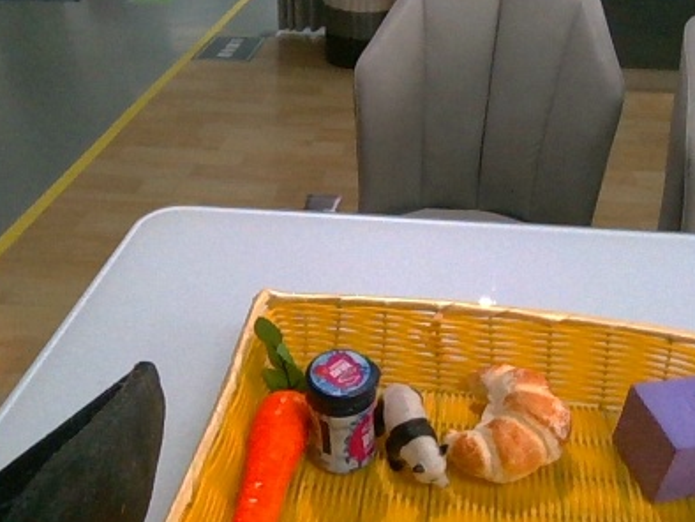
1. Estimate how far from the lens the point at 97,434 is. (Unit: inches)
3.3 inches
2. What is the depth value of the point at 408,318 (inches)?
21.9 inches
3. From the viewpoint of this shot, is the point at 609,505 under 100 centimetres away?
yes
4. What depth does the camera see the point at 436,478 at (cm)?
47.0 centimetres
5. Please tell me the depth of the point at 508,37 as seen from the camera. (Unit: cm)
102.9 centimetres
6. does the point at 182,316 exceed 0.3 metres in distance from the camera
yes
